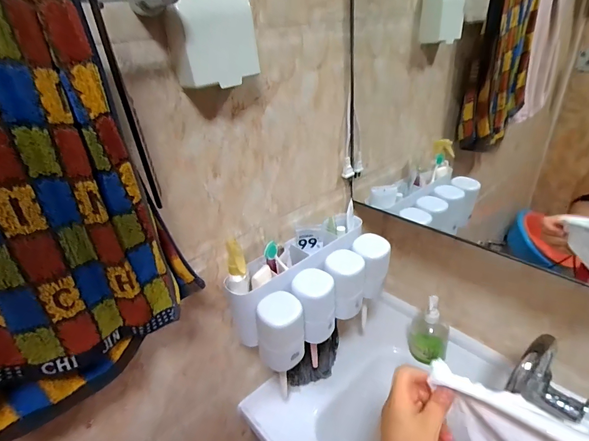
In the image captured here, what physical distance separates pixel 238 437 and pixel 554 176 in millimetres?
1640

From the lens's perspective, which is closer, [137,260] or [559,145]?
[137,260]

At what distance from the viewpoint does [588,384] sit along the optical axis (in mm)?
606

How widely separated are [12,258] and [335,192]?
50.9 centimetres

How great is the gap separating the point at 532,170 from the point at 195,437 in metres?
1.687

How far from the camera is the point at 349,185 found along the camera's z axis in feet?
2.268

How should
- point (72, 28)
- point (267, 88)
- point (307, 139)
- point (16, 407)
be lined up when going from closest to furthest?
point (72, 28)
point (16, 407)
point (267, 88)
point (307, 139)

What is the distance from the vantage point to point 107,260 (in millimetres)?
365

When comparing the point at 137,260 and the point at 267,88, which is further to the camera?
the point at 267,88

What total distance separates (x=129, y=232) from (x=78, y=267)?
59 mm

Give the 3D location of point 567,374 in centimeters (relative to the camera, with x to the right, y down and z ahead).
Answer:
(49.8, 28.1, 62.2)

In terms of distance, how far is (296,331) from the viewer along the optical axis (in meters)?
0.514

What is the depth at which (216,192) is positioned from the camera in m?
0.506

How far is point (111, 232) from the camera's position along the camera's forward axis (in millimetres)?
359

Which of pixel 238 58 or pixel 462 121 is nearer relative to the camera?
pixel 238 58

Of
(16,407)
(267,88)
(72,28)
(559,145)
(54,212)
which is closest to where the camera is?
(72,28)

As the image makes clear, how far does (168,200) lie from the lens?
45.5 centimetres

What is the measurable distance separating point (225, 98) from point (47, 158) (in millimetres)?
228

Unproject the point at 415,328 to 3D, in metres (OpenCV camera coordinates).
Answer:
(0.272, 0.243, 0.764)

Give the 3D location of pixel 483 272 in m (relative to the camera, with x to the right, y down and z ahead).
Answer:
(0.386, 0.107, 0.695)

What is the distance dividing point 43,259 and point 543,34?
1143mm

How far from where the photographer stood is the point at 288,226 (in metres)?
0.619

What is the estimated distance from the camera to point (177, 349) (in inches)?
21.43
